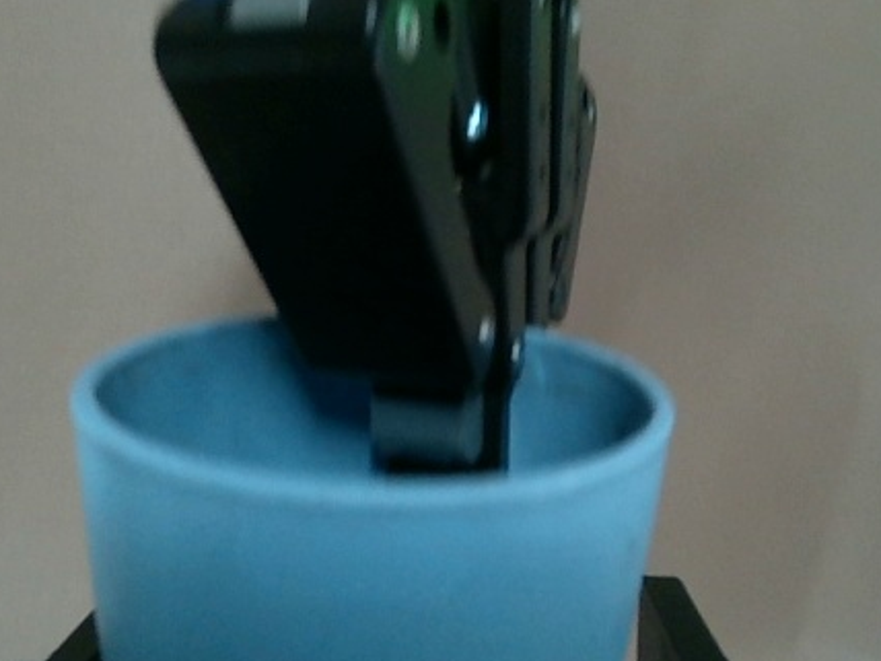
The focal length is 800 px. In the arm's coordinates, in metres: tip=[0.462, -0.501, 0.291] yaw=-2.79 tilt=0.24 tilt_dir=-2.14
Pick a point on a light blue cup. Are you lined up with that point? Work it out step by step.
Light blue cup: at (330, 631)
Going straight down, the gripper lands at: (403, 623)
Offset right in the picture ≈ -0.018 m
Offset up in the picture ≈ 0.021 m
Picture right, in the arm's axes = (cos(yaw), sin(yaw)) = (cos(-2.79), sin(-2.79)) = (-0.939, -0.344)
Picture up, in the arm's axes = (-sin(yaw), cos(yaw)) = (0.344, -0.939)
Move = offset right · picture right + offset up · picture up = -0.018 · (-0.939, -0.344) + 0.021 · (0.344, -0.939) = (0.024, -0.014) m
Target = tip + move = (0.462, -0.501) + (0.024, -0.014) = (0.486, -0.515) m
Length of the move = √(0.024² + (-0.014)²) = 0.028 m
Lined up (within 0.02 m)? 0.028 ≥ 0.02, so no
